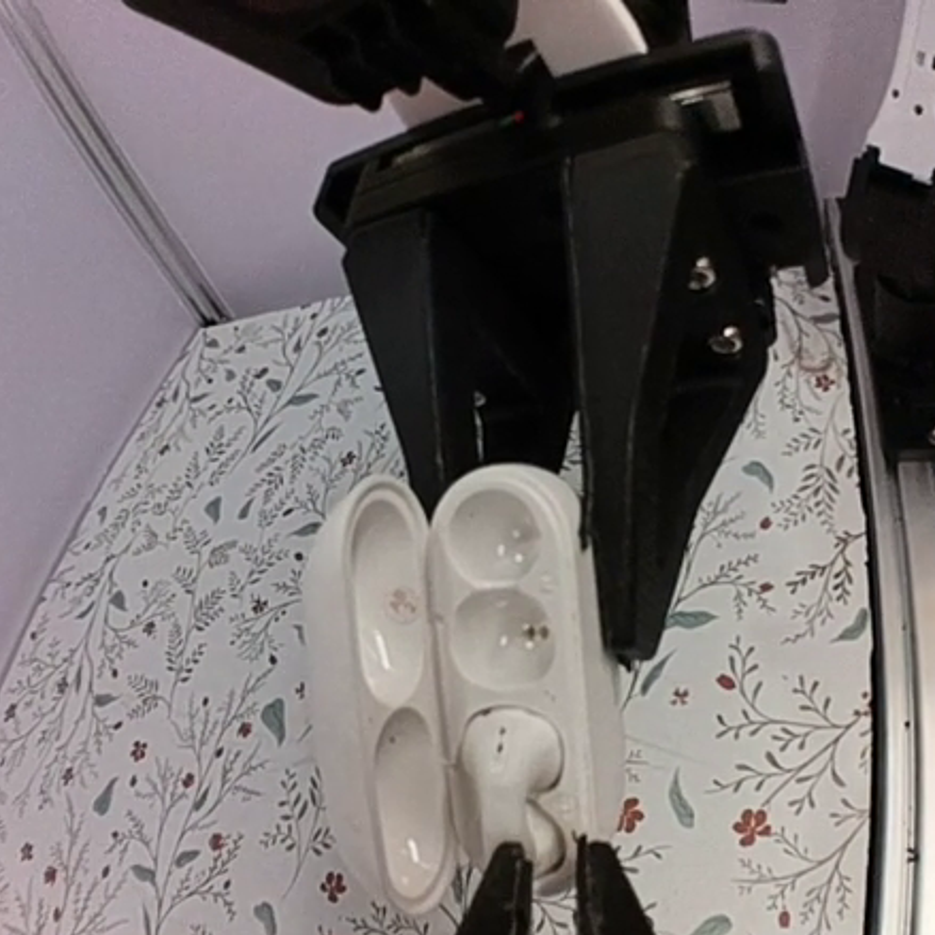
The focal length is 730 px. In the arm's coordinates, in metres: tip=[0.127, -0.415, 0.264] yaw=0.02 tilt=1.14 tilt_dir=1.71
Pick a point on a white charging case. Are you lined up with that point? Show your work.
White charging case: at (446, 622)
Where the gripper would land if lowered vertically: (554, 869)
Offset right in the image ≈ -0.012 m
Offset up in the image ≈ 0.033 m
Image right, in the arm's axes = (cos(yaw), sin(yaw)) = (cos(0.02), sin(0.02)) = (1.000, 0.020)
Image up, in the arm's axes = (-sin(yaw), cos(yaw)) = (-0.020, 1.000)
Move = offset right · image right + offset up · image up = -0.012 · (1.000, 0.020) + 0.033 · (-0.020, 1.000) = (-0.013, 0.033) m
Goal = tip + move = (0.127, -0.415) + (-0.013, 0.033) = (0.114, -0.382) m
Length of the move = √((-0.013)² + 0.033²) = 0.035 m
Lined up (within 0.02 m)? 0.035 ≥ 0.02, so no
